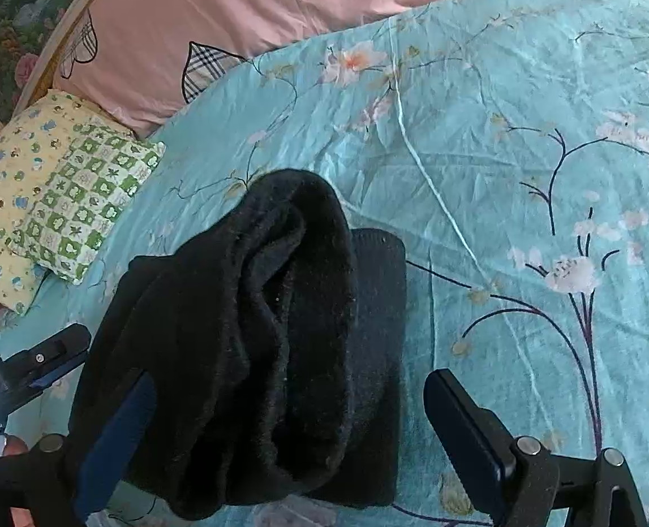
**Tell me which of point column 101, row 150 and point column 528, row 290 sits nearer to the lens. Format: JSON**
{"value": "point column 528, row 290"}

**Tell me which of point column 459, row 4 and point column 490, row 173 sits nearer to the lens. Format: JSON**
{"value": "point column 490, row 173"}

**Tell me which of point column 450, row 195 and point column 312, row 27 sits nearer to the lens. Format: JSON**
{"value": "point column 450, row 195"}

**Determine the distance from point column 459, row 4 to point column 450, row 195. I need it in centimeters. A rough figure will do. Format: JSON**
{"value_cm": 39}

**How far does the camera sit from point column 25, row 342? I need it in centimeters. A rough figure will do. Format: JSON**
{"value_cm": 47}

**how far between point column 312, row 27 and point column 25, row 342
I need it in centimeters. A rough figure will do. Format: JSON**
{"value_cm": 79}

